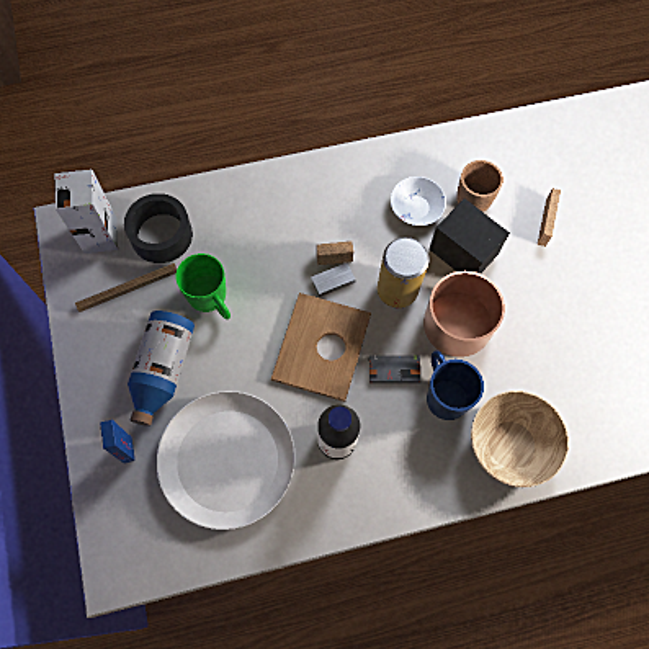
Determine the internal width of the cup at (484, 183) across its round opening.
59 mm

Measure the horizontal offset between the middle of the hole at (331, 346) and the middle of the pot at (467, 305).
202 mm

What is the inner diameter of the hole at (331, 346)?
45 mm

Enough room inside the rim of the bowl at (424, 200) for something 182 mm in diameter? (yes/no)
no

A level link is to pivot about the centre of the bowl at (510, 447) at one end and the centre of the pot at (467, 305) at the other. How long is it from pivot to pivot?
201 mm

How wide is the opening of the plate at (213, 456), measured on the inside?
194 mm

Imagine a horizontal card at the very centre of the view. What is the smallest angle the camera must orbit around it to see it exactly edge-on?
70°

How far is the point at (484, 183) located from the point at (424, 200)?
105 mm

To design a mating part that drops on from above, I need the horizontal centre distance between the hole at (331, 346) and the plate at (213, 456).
228 mm

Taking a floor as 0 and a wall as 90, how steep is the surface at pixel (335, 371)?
0°

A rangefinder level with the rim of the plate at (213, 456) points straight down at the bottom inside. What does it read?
20 mm

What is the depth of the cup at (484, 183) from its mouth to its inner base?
60 mm

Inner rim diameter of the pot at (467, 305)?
102 mm

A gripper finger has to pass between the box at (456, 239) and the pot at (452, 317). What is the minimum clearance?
18 mm

